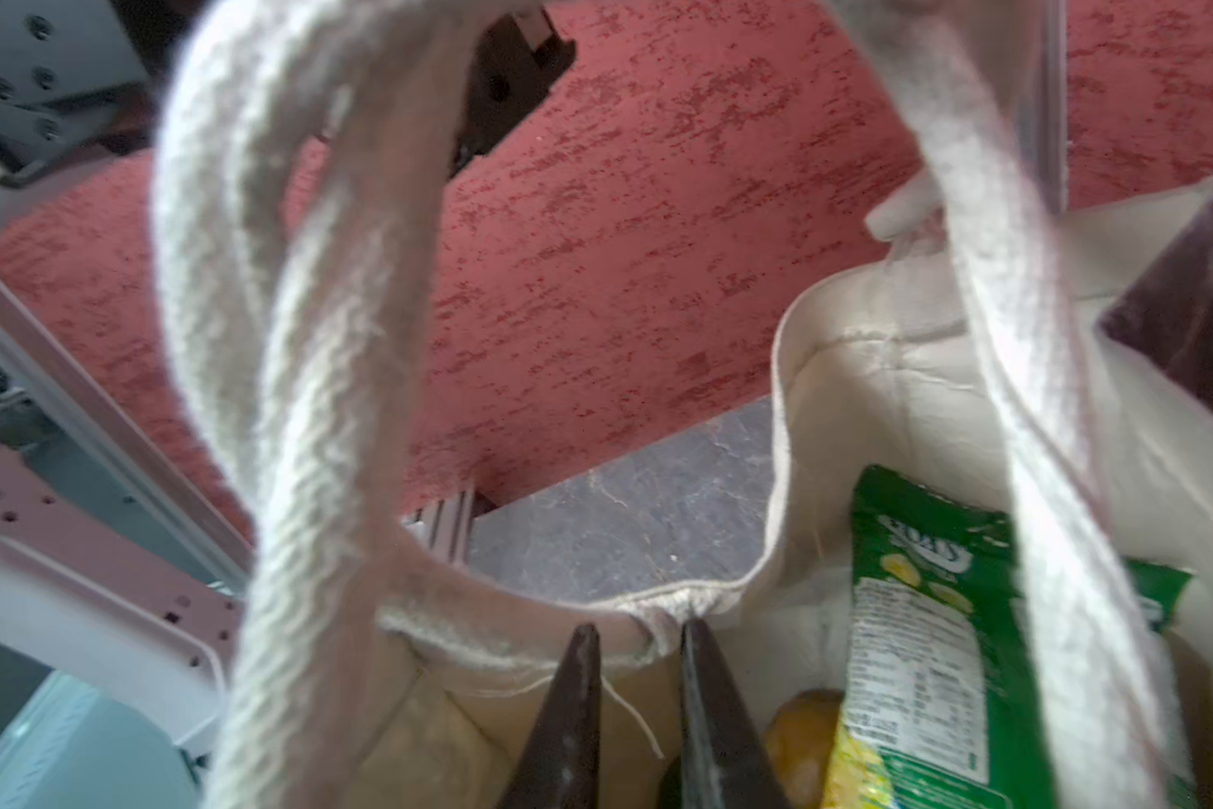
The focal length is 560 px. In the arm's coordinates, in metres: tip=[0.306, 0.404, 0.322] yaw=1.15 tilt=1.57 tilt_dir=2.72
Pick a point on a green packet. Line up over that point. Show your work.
Green packet: at (920, 631)
Spot straight below the gripper: (625, 657)
Gap right in the image ≈ 0.071 m
Gap up in the image ≈ 0.077 m
Image right, in the arm's axes = (cos(yaw), sin(yaw)) = (cos(1.15), sin(1.15)) = (0.408, 0.913)
Image up, in the arm's axes = (-sin(yaw), cos(yaw)) = (-0.913, 0.408)
Move = gap right × image right + gap up × image up = 0.071 × (0.408, 0.913) + 0.077 × (-0.913, 0.408) = (-0.041, 0.096) m
New position = tip + move = (0.306, 0.404) + (-0.041, 0.096) = (0.265, 0.500) m
Length of the move = √((-0.041)² + 0.096²) = 0.104 m
Lined up before moving (within 0.02 m)? 0.104 ≥ 0.02, so no
